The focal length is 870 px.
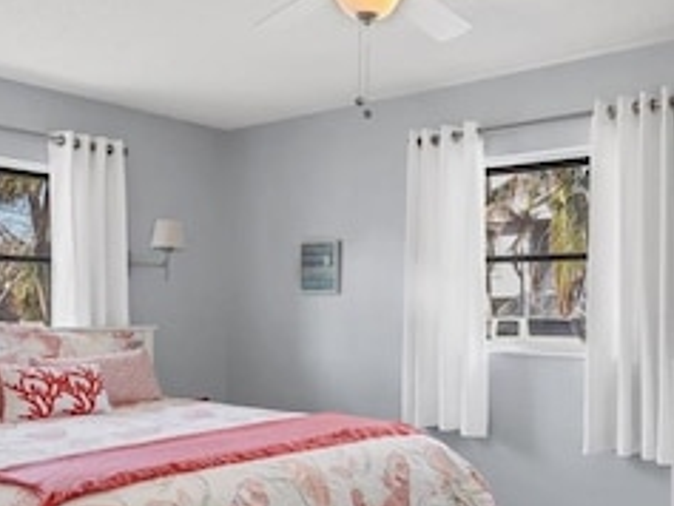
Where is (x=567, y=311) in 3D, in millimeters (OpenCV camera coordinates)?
(1081, 273, 3953)

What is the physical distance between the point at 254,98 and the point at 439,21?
206 cm

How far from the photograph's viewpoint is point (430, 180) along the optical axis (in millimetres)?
4306

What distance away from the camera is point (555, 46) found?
3.70m

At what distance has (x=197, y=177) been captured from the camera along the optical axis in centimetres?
535

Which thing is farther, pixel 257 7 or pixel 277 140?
pixel 277 140

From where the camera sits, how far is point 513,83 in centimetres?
411

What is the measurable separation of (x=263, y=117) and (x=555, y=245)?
1.98m

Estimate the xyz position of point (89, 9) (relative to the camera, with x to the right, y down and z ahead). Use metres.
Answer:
(-0.90, -0.90, 3.46)

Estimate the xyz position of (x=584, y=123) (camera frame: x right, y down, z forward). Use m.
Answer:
(1.12, -0.58, 3.85)

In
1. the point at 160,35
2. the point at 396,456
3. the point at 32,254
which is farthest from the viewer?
the point at 32,254

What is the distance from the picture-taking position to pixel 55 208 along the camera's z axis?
468 cm

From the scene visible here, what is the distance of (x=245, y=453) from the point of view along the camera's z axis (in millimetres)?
2761

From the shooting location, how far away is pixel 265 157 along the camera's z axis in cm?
527

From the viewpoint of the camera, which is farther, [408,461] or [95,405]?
[95,405]

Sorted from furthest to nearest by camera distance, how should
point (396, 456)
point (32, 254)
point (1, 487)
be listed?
point (32, 254) → point (396, 456) → point (1, 487)

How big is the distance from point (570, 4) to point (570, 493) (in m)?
2.09

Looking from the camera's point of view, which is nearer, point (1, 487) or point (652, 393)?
point (1, 487)

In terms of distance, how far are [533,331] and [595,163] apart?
0.87 m

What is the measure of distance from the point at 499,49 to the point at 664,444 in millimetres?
1813

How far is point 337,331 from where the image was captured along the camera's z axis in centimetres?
482

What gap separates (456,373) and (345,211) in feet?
3.84

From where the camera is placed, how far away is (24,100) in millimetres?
4592
